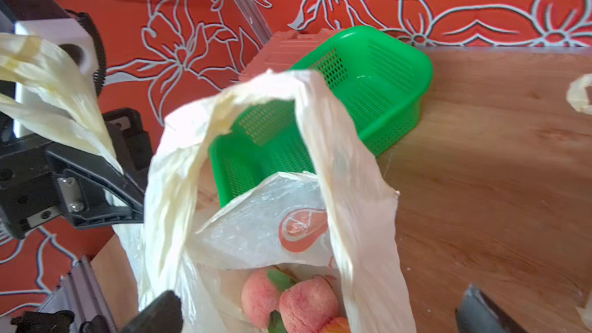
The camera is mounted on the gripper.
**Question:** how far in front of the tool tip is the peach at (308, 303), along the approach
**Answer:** 138 millimetres or so.

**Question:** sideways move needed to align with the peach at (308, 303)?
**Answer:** Something like 15 millimetres to the left.

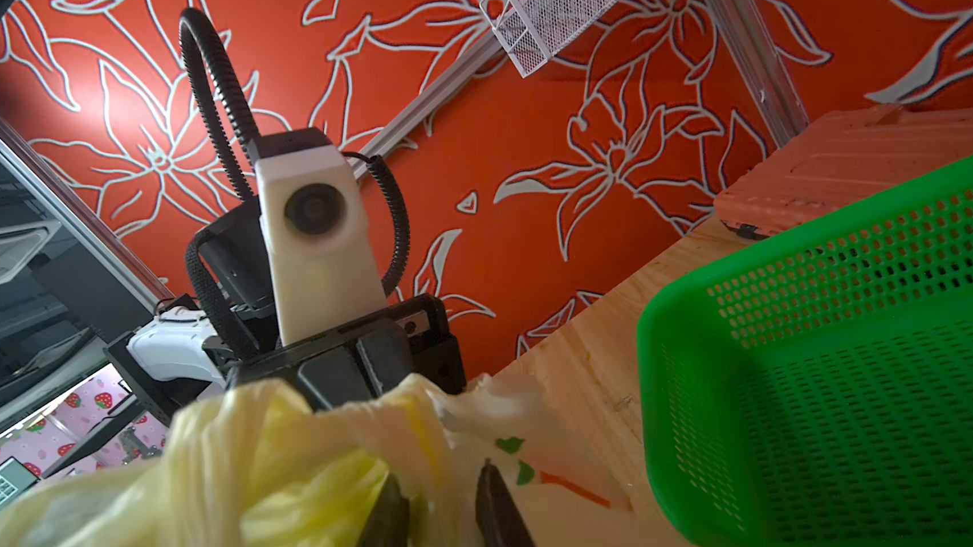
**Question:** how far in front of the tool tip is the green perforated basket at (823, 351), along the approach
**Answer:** 221 millimetres or so.

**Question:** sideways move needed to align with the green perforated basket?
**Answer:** Something like 342 millimetres to the right.

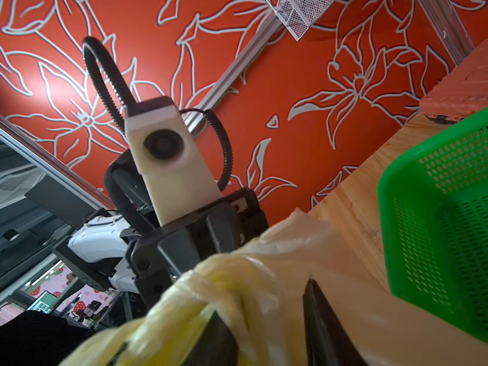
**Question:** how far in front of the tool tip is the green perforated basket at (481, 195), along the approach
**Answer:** 209 millimetres or so.

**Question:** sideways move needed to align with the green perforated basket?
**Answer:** Something like 309 millimetres to the right.

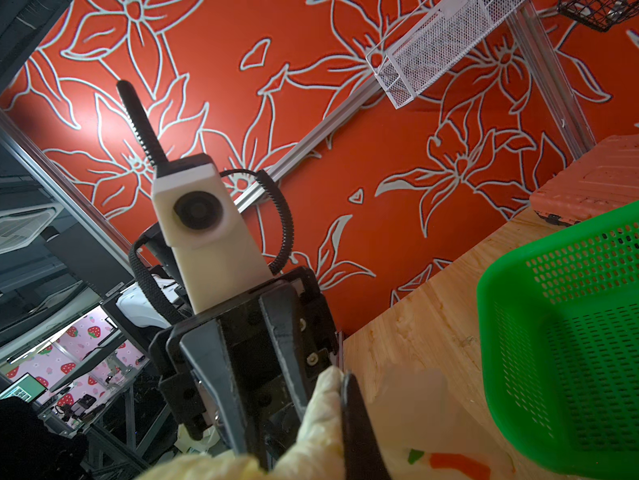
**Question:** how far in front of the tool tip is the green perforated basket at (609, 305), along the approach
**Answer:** 215 millimetres or so.

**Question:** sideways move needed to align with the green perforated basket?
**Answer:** Something like 343 millimetres to the right.

